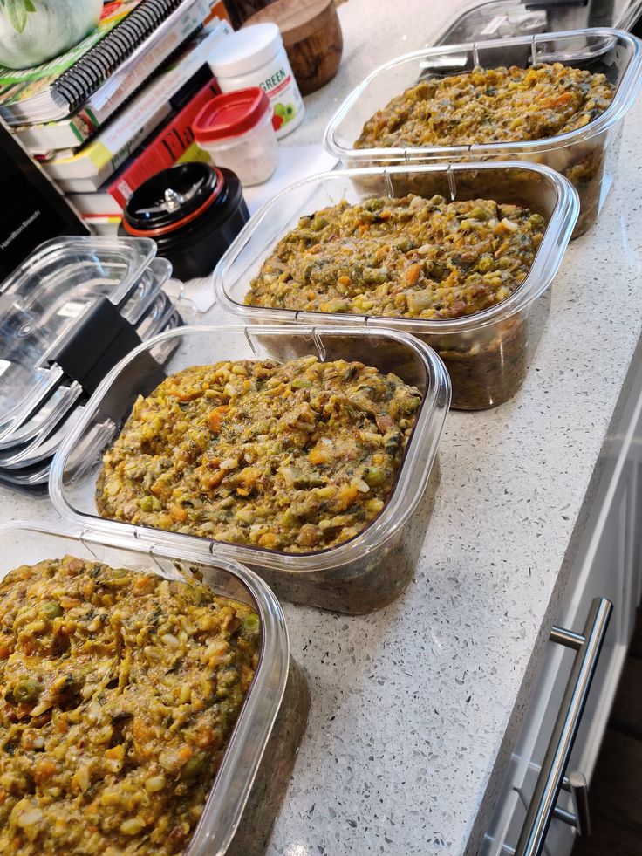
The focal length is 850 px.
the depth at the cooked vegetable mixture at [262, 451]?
Its depth is about 436 mm.

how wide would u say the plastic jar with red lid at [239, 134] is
76 mm, roughly.

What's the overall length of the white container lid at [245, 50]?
62 mm.

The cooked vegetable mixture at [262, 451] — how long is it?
It's about 162 mm long.

